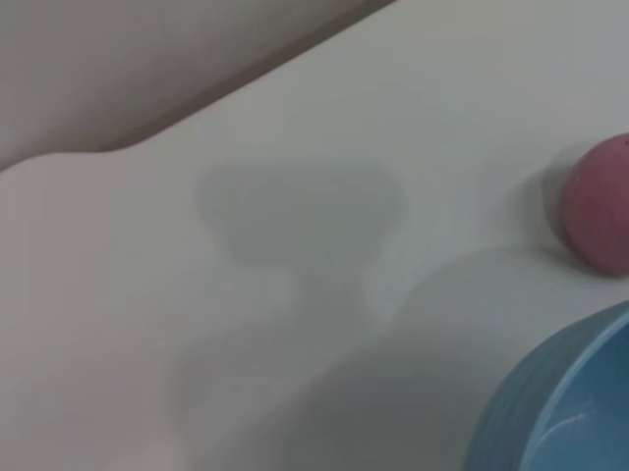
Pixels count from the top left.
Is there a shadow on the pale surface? Yes, there is
Straight-line distance, the pink ball located at (x=598, y=203) to the spot at (x=401, y=34)? Write numbers in words. six inches
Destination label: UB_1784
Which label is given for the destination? The destination label is UB_1784.
Please compare the spot at (x=461, y=215) and the spot at (x=360, y=14) and say which is nearer to the camera. the spot at (x=461, y=215)
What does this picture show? A pale surface with shadows on it, with part of a blue bowl-like container and a rounded pink object at the right edge.
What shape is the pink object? Round, like a ball
The pink ball located at (x=598, y=203) — depth? Write numbers in words. ten inches
I need to know if the spot at (x=38, y=56) is closer than 4 inches to the camera. no
